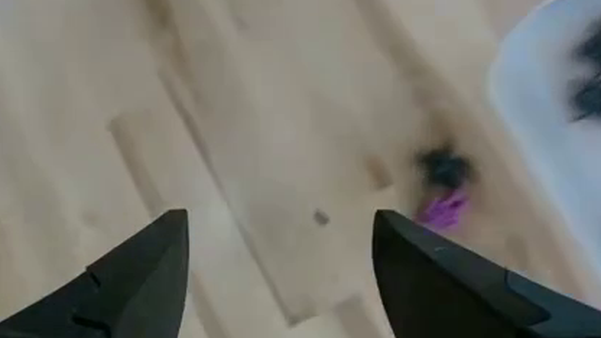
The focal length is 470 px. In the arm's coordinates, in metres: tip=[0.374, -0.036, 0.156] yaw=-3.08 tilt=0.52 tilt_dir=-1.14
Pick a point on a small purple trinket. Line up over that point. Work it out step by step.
Small purple trinket: pixel (441, 215)
Spot straight below the gripper: (321, 225)
Gap right in the image ≈ 0.061 m
Gap up in the image ≈ 0.005 m
Image right, in the arm's axes = (cos(yaw), sin(yaw)) = (cos(-3.08), sin(-3.08)) = (-0.998, -0.062)
Image up, in the arm's axes = (-sin(yaw), cos(yaw)) = (0.062, -0.998)
Move = gap right * image right + gap up * image up = 0.061 * (-0.998, -0.062) + 0.005 * (0.062, -0.998) = (-0.061, -0.009) m
Goal = tip + move = (0.374, -0.036) + (-0.061, -0.009) = (0.313, -0.045) m
Length of the move = sqrt((-0.061)^2 + (-0.009)^2) = 0.062 m
Lined up before moving (within 0.02 m)? 0.062 >= 0.02, so no
